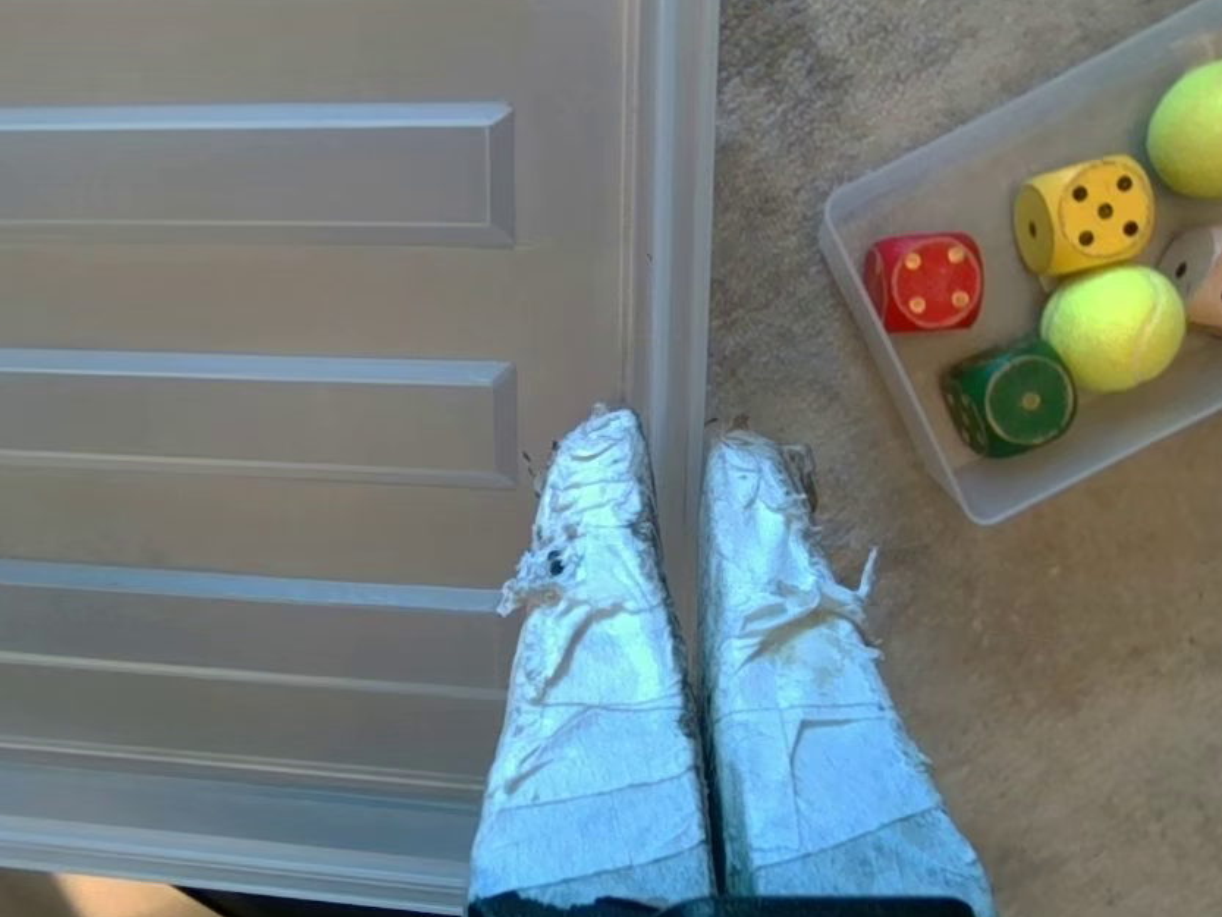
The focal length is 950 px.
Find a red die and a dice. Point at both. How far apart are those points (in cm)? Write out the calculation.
Red die: pixel (922, 270), depth ≈ 45.6 cm
Dice: pixel (1086, 204), depth ≈ 44.9 cm
Difference across the image ≈ 8.3 cm
Depth difference = 45.6 − 44.9 = 0.7 cm
Total distance = √(difference across the image² + depth difference²) = √(8.3² + 0.7²) = 8.3 cm
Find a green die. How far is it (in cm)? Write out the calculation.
Position in the image: (1007, 388)
Edges: (991, 349), (1031, 448)
Size in the image = √((1031 − 991)² + (448 − 349)²) = 107 px
Physical size ≈ 5.3 cm
Depth = focal length × physical size / size in the image = 950 × 5.3 / 107 = 47.1 cm
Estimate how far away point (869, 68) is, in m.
0.490
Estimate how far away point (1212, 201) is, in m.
0.480
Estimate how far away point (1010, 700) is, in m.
0.543
